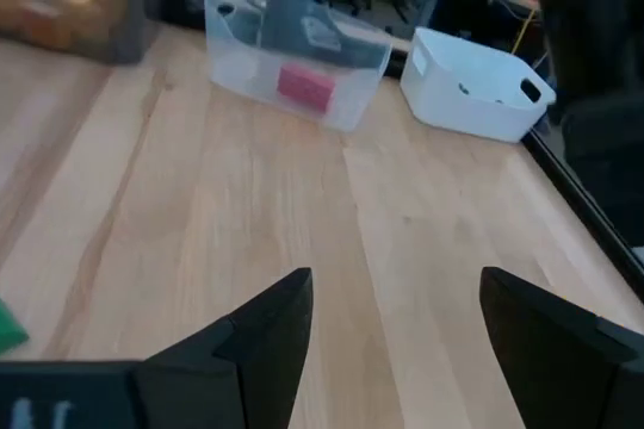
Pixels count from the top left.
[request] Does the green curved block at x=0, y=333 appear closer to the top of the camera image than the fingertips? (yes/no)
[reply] No.
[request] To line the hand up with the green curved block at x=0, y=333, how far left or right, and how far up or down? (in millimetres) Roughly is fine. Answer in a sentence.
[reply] Move 175 millimetres to the left and 56 millimetres down to align with the green curved block at x=0, y=333.
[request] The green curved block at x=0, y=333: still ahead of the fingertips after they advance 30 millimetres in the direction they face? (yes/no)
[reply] yes
